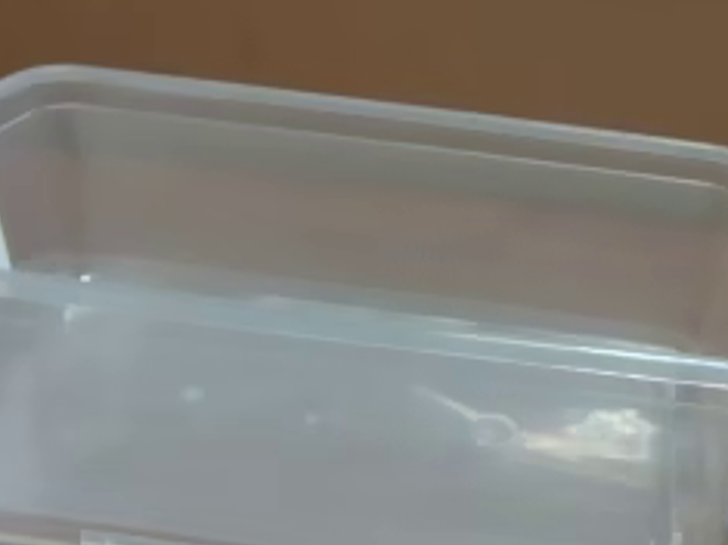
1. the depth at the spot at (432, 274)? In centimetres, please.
46.5 cm
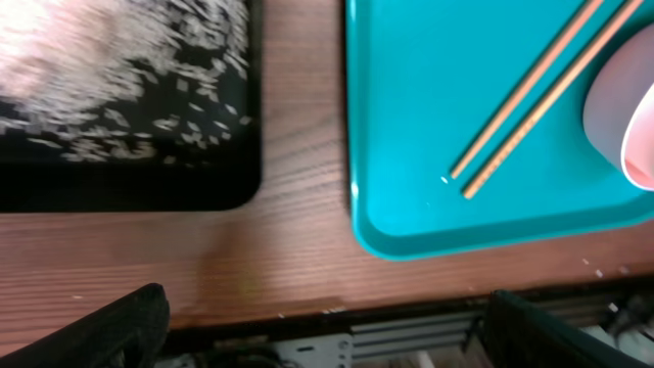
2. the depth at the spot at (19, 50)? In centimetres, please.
16.7 cm
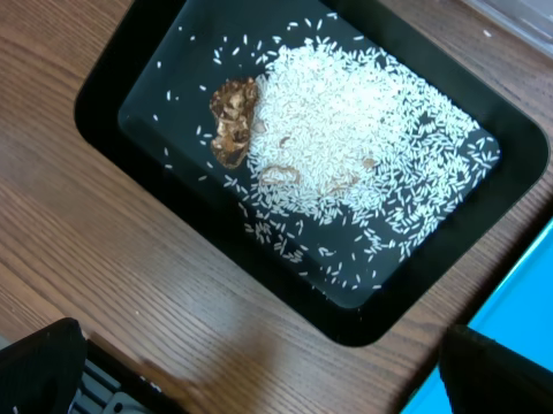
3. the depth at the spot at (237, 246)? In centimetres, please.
28.3 cm
